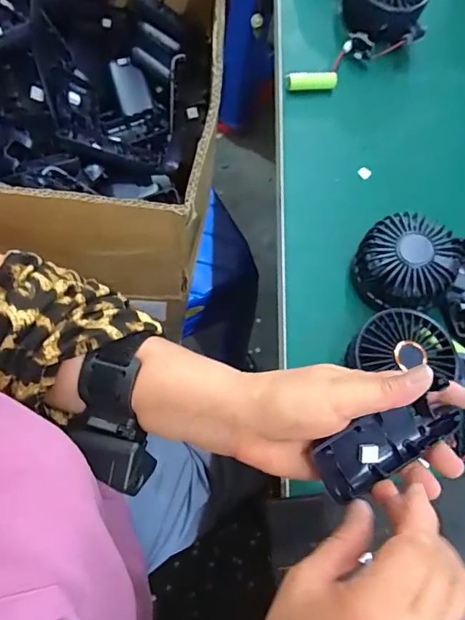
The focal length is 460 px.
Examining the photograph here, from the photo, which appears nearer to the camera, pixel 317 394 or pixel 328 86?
pixel 317 394

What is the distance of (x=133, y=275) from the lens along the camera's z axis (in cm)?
44.0

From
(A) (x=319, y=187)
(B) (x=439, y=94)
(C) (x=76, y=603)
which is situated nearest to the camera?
(C) (x=76, y=603)

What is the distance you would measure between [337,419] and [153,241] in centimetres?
22.1

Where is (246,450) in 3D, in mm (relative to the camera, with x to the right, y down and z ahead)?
(8, 87, 269)

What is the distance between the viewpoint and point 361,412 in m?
0.259

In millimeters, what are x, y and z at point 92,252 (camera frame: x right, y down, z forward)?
(-120, -44, 406)

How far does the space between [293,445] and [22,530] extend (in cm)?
15.4

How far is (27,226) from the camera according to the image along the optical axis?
1.213 ft

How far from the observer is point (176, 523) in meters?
0.514

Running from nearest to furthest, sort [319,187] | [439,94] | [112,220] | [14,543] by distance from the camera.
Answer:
[14,543], [112,220], [319,187], [439,94]

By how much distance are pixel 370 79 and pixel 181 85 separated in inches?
8.13

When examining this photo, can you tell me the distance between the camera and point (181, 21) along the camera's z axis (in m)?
0.580

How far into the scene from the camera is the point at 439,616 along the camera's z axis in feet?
0.612

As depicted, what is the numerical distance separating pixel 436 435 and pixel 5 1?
525mm

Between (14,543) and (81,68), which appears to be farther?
(81,68)

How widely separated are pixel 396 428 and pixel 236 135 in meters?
1.244

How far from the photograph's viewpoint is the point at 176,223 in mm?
378

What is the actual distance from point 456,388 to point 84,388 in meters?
0.233

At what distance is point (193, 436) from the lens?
27.7 cm

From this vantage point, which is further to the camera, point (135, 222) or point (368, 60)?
point (368, 60)

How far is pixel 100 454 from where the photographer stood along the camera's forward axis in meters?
0.281

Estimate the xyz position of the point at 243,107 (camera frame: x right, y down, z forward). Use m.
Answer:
(0.025, -0.521, 1.357)
